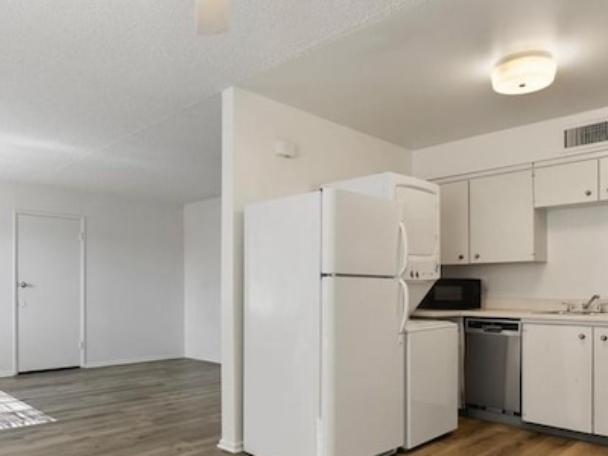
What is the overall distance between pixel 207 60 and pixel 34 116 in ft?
5.83

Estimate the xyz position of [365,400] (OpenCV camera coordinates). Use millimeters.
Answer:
(368, 1045, 2912)

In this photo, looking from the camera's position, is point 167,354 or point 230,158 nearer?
point 230,158

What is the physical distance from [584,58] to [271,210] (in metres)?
2.09

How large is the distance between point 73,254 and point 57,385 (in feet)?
6.46

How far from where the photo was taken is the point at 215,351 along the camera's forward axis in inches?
281

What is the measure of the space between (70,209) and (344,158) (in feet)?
13.8

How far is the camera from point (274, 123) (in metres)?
3.69

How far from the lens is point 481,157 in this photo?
4709 millimetres

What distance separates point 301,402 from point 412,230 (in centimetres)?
153

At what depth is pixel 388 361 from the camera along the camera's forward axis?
122 inches

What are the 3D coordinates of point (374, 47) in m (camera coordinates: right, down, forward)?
(0.39, -1.02, 3.00)

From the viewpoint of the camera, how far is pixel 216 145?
4806mm

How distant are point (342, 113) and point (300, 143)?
0.43 metres

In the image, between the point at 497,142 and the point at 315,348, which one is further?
the point at 497,142

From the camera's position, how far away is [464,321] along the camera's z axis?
4.28 m

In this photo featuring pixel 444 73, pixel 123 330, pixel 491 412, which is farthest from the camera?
pixel 123 330

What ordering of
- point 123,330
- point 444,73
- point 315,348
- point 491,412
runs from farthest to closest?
point 123,330 → point 491,412 → point 444,73 → point 315,348

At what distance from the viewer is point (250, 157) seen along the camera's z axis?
346 cm

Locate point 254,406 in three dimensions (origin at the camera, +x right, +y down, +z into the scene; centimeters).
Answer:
(-32, 117, 307)

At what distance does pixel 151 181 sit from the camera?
627 cm

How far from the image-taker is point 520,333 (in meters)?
3.90

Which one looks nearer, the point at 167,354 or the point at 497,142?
the point at 497,142
